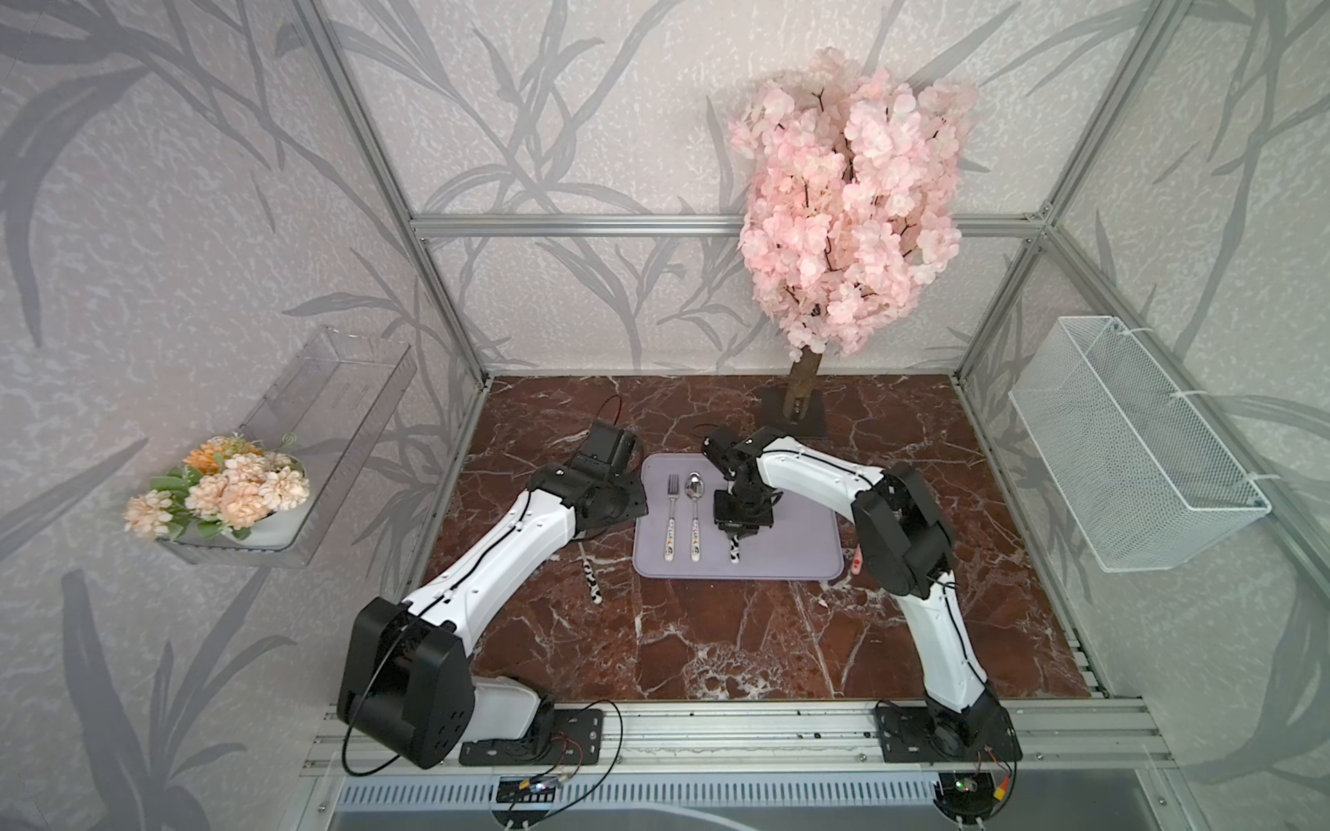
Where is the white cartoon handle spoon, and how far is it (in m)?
(694, 482), 1.010 m
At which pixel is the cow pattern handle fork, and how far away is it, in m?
(596, 597), 0.873 m
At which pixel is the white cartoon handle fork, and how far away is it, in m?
(674, 484), 1.029 m
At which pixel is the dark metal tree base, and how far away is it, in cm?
(773, 402), 119.2 cm
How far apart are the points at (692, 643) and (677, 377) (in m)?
0.61
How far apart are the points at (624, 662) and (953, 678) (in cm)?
48.1
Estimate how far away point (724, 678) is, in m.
0.81
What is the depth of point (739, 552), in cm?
93.1
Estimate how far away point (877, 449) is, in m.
1.09
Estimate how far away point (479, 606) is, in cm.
45.4
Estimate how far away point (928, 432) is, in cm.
112.6
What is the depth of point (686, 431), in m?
1.13
